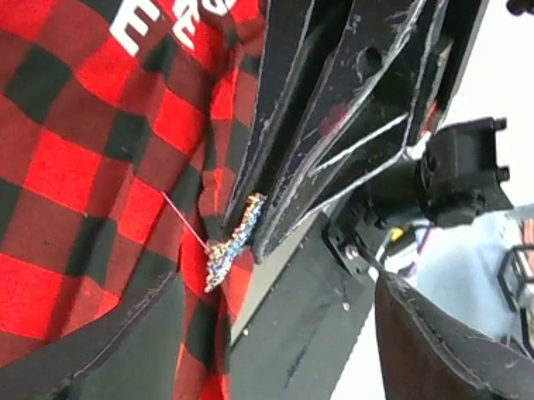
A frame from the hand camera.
<question>Which side edge of the frame is the shirt located at <37, 42> farthest from: right or left?</question>
<answer>Right</answer>
<question>Which side edge of the image, left or right, would the white lettering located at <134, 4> reach first if pushed sideways along the shortest route out?</question>
<answer>Left</answer>
